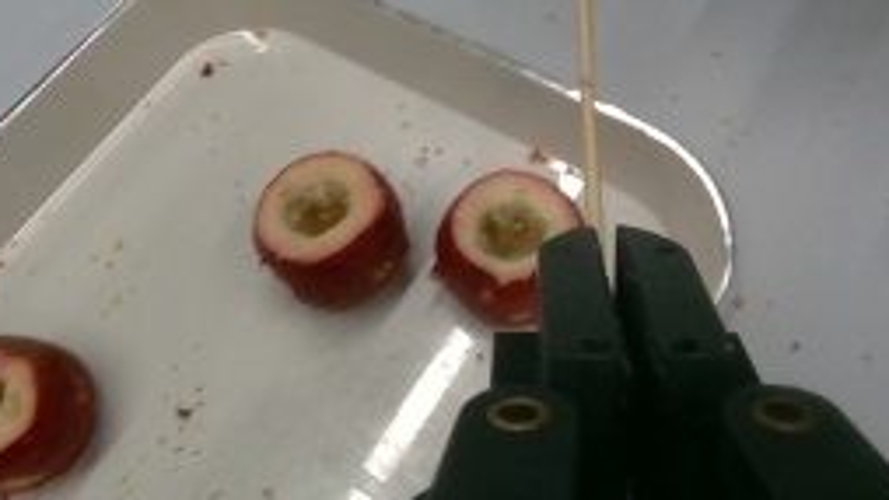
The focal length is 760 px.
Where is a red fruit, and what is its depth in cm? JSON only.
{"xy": [1, 410], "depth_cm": 13.3}
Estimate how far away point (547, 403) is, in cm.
7.0
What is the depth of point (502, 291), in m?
0.144
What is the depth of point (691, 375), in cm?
7.3
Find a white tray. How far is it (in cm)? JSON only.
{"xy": [278, 403], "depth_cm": 15.2}
